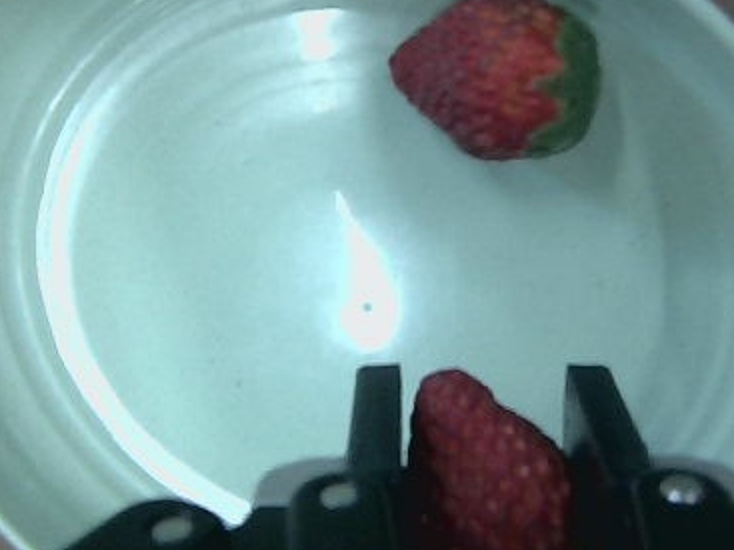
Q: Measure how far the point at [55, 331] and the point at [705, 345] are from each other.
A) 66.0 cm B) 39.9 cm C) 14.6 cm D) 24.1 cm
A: C
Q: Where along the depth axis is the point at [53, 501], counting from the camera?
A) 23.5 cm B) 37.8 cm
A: A
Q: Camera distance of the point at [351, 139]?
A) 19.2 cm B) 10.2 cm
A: A
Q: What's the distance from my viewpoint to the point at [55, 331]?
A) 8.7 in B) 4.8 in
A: A
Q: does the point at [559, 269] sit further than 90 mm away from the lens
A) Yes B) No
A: A
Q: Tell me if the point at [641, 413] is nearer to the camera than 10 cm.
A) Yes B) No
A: B
